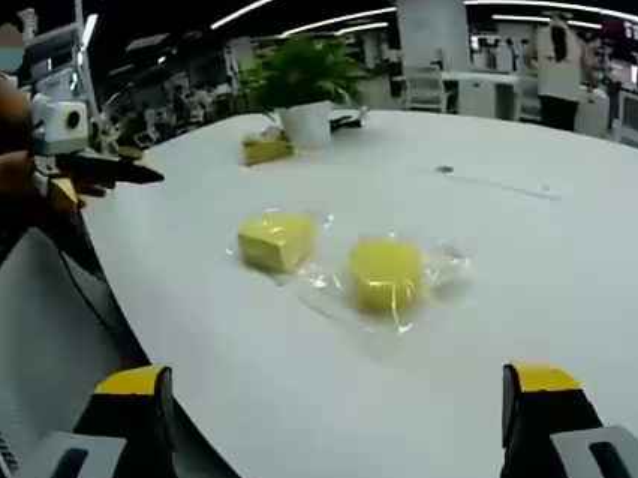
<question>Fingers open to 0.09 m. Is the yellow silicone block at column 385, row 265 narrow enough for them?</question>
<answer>Yes.</answer>
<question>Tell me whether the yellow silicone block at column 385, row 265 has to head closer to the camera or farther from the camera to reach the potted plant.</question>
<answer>Farther.</answer>
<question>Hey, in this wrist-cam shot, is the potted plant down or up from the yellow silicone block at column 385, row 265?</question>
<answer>Up.</answer>
